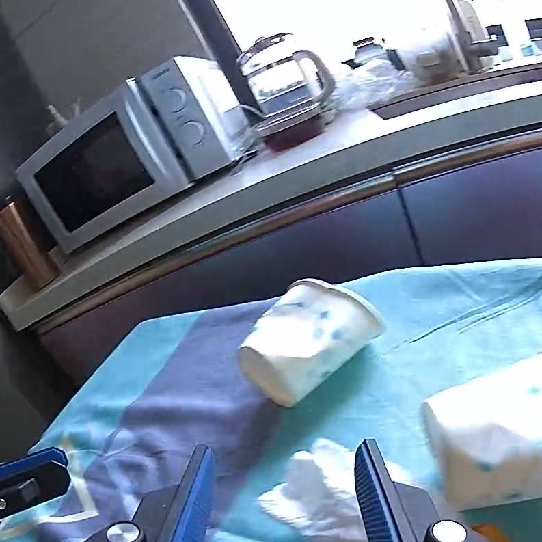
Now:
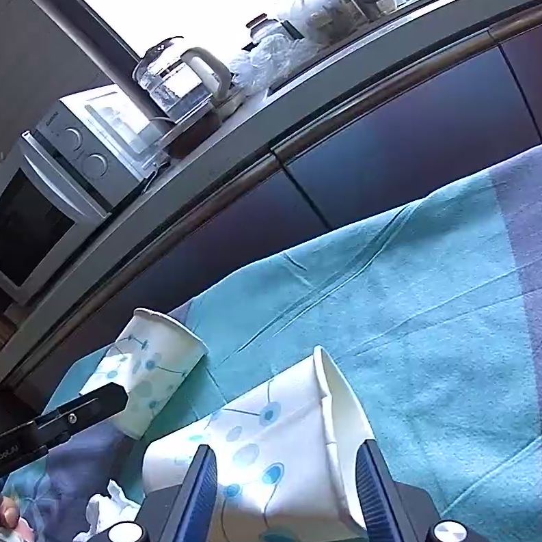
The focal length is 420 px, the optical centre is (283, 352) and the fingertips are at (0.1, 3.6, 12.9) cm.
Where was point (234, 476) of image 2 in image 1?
[526, 431]
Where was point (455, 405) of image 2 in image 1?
out of view
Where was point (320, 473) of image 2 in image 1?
out of view
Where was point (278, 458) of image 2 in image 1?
out of view
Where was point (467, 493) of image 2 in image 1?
out of view
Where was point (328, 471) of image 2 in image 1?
out of view
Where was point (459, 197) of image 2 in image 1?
out of view
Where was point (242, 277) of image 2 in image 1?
[402, 279]
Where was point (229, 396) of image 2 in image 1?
[415, 378]
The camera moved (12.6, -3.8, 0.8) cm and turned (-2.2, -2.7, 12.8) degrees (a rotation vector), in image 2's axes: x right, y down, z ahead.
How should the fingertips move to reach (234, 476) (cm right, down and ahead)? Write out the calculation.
In image 1: (526, 431)
Lens distortion: too large to triangulate
Depth ~ 13.5 cm
Right of the camera = (x - centre x) * depth / focal length = (234 - 283) * 13.5 / 420 = -1.6 cm
Down from the camera = (y - centre y) * depth / focal length = (476 - 352) * 13.5 / 420 = 4.0 cm
From the fingertips = (right, down, depth) - fingertips = (-1.6, 4.0, 13.5) - (0.1, 3.6, 12.9) = (-1.7, 0.4, 0.6) cm
Would the fingertips close on that exact spot? yes
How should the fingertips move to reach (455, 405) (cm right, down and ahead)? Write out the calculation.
In image 1: out of view, so can't triangulate
Depth ~ 14.5 cm
Right of the camera ~ 6.4 cm
Down from the camera ~ 2.0 cm
From the fingertips = (right, down, depth) - fingertips = (6.4, 2.0, 14.5) - (0.1, 3.6, 12.9) = (6.3, -1.6, 1.6) cm
Would the fingertips close on that exact spot? no
